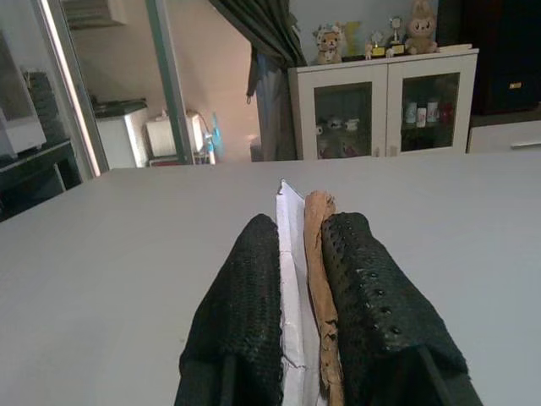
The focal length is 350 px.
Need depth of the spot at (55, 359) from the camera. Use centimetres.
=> 28.1 centimetres.
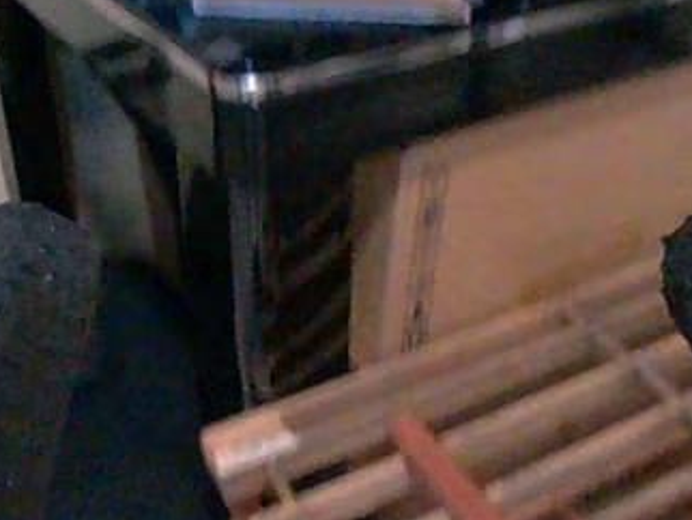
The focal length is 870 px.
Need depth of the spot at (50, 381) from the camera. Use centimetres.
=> 8.7 centimetres.
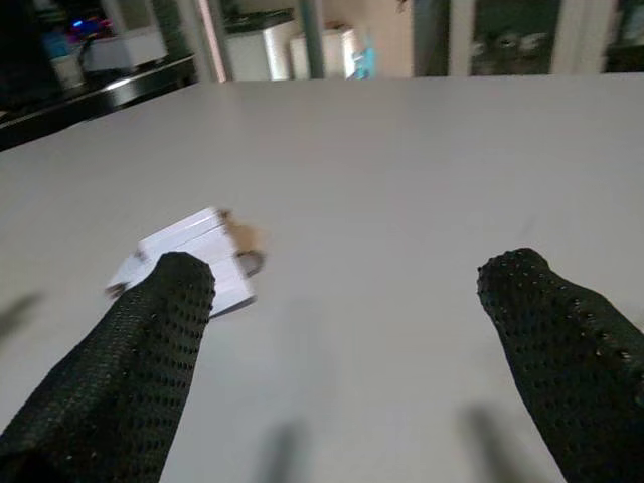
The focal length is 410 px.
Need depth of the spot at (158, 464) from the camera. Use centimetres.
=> 7.2 centimetres.
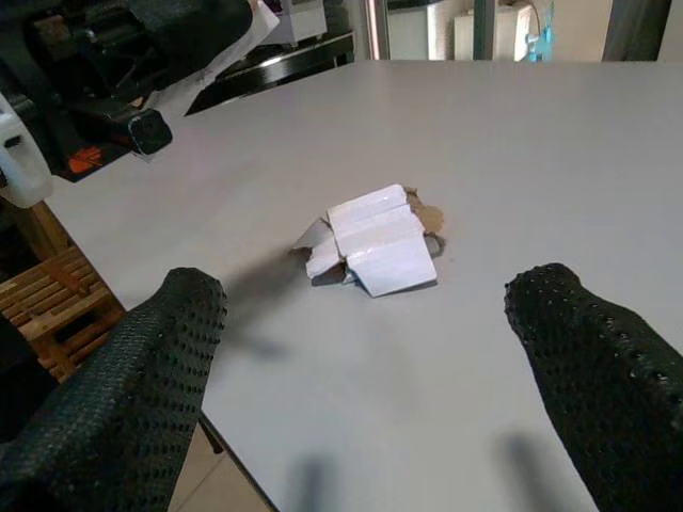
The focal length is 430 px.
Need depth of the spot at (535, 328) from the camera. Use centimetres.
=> 9.0 centimetres.
